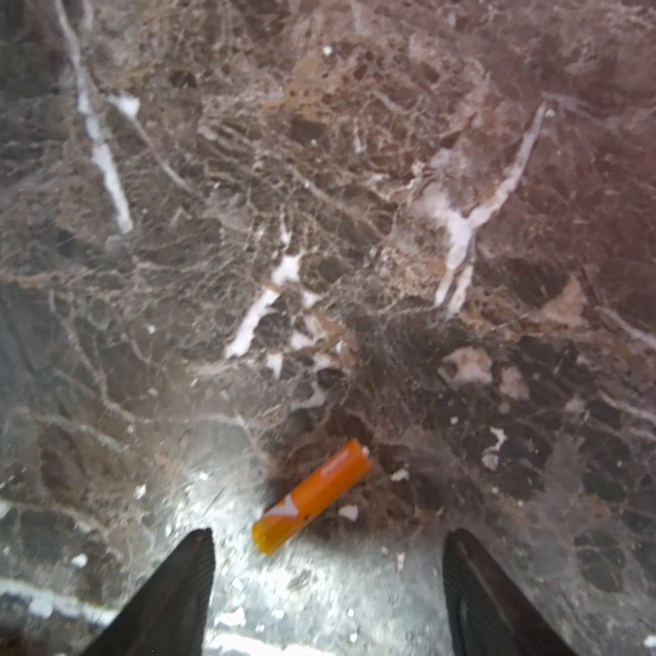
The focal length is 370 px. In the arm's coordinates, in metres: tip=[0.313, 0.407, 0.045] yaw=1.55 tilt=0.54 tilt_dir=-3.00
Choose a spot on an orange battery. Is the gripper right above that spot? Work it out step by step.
Orange battery: pixel (343, 470)
Where the gripper would land: (330, 508)
Offset right in the picture ≈ 0.005 m
Offset up in the picture ≈ 0.014 m
Picture right, in the arm's axes = (cos(yaw), sin(yaw)) = (cos(1.55), sin(1.55)) = (0.021, 1.000)
Picture up, in the arm's axes = (-sin(yaw), cos(yaw)) = (-1.000, 0.021)
Move = offset right × picture right + offset up × picture up = 0.005 × (0.021, 1.000) + 0.014 × (-1.000, 0.021) = (-0.014, 0.005) m
Target = tip + move = (0.313, 0.407) + (-0.014, 0.005) = (0.299, 0.412) m
Length of the move = √((-0.014)² + 0.005²) = 0.015 m
Lined up (within 0.02 m)? 0.015 < 0.02, so yes
